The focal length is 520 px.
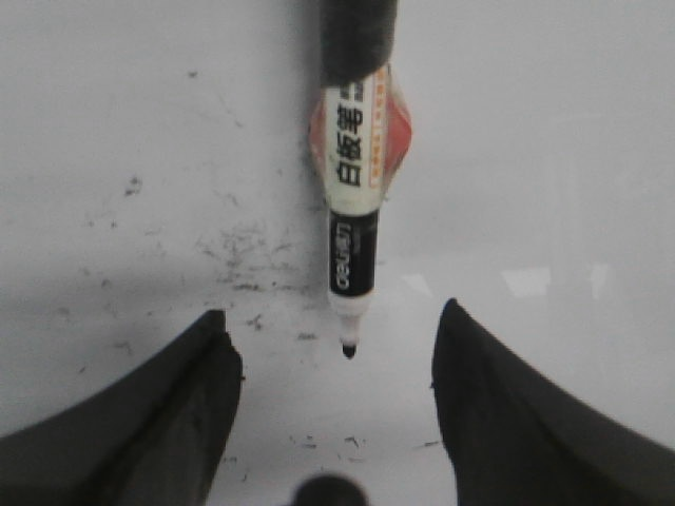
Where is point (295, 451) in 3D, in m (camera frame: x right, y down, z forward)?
(-0.018, 0.097, 0.226)

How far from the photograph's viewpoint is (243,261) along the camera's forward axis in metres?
0.180

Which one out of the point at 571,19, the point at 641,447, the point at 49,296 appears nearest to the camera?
the point at 641,447

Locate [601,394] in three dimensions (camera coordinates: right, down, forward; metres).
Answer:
(0.107, 0.067, 0.212)

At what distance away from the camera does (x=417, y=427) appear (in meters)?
0.221

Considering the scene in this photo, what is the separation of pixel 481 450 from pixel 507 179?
93mm

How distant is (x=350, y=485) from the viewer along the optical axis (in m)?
0.238

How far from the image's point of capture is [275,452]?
0.226 m

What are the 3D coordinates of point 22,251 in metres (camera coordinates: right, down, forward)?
(-0.106, 0.007, 0.176)

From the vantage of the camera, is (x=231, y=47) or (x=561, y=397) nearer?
(x=561, y=397)

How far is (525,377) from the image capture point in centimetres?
8.7

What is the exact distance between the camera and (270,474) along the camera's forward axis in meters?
0.233

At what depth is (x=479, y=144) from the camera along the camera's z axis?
158 mm

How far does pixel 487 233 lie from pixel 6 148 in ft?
0.505

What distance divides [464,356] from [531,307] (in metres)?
0.096

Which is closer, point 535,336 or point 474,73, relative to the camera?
point 474,73

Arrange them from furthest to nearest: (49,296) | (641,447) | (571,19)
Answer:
(49,296) → (571,19) → (641,447)

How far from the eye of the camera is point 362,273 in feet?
0.507

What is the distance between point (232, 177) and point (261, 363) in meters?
0.078

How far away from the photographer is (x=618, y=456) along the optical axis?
6.5 centimetres

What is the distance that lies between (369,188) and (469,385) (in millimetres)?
61

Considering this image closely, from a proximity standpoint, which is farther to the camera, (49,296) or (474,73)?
(49,296)

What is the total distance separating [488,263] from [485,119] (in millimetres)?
52
